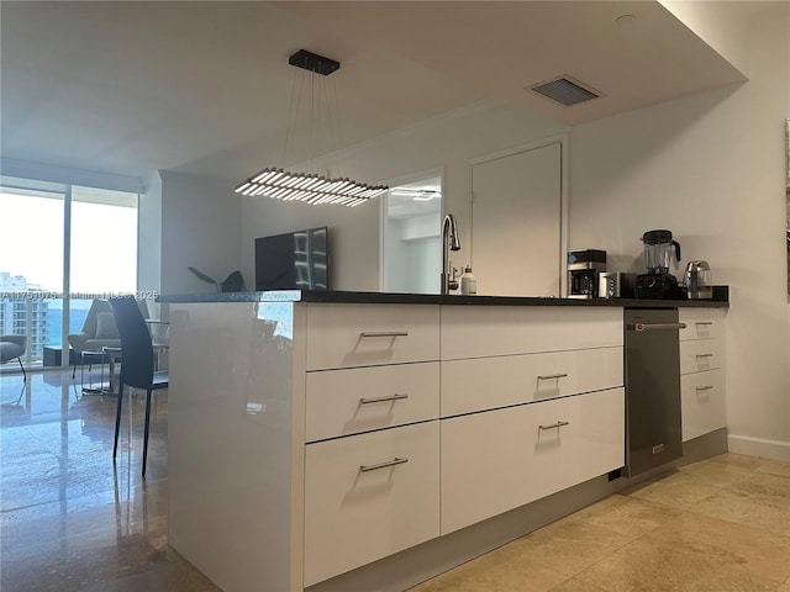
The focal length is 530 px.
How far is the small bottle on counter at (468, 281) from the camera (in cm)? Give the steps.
Edges: (467, 265), (467, 295)
Physical size ≈ 14.6 cm
Size in pixels = 295 - 265 = 30 px
Depth = focal length · physical size / size in pixels = 530 · 14.6 / 30 = 257.9 cm
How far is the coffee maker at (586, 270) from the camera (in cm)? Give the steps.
Edges: (587, 248), (587, 298)
Physical size ≈ 33.4 cm
Size in pixels = 298 - 248 = 50 px
Depth = focal length · physical size / size in pixels = 530 · 33.4 / 50 = 354.0 cm
